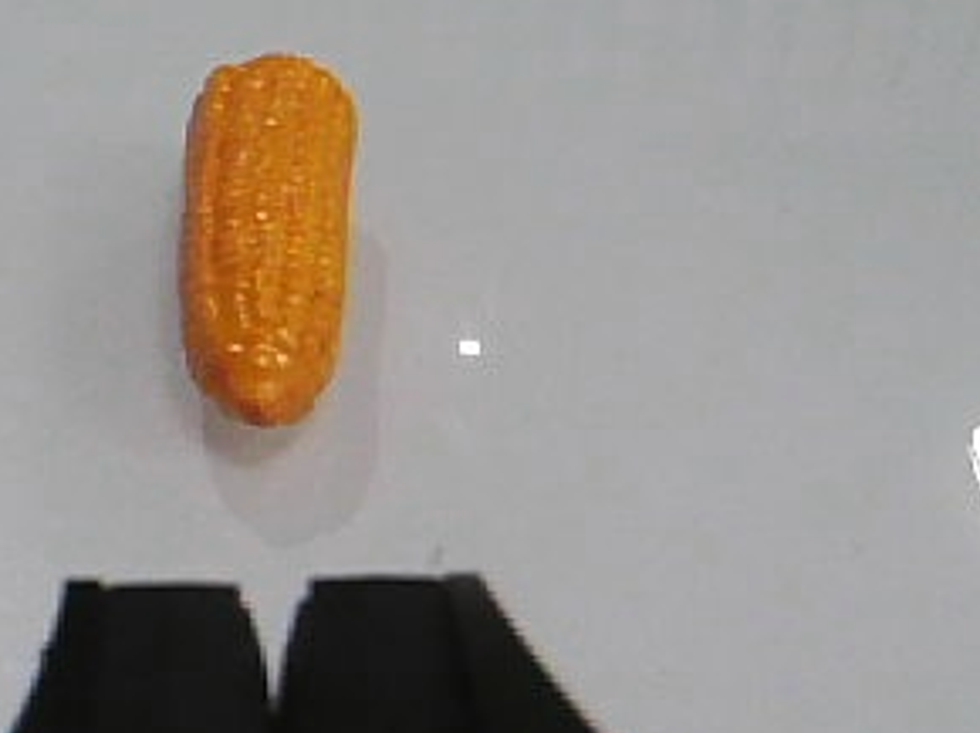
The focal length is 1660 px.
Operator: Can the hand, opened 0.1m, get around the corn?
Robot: yes
